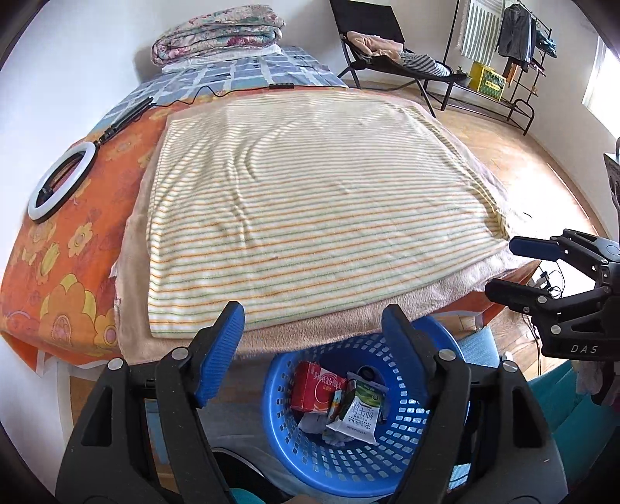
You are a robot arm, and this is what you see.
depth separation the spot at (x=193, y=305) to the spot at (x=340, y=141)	165 millimeters
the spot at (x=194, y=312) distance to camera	194 millimeters
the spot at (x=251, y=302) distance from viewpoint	207 millimeters
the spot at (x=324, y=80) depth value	676 millimeters
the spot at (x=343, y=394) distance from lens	372 millimeters
